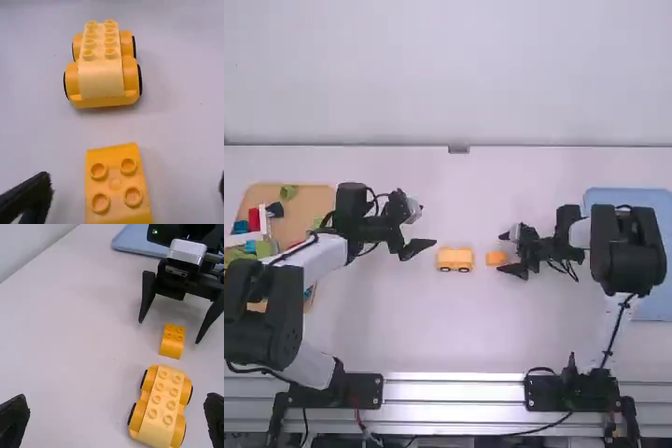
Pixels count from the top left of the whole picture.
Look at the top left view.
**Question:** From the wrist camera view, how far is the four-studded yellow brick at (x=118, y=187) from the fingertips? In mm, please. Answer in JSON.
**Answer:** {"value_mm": 10}

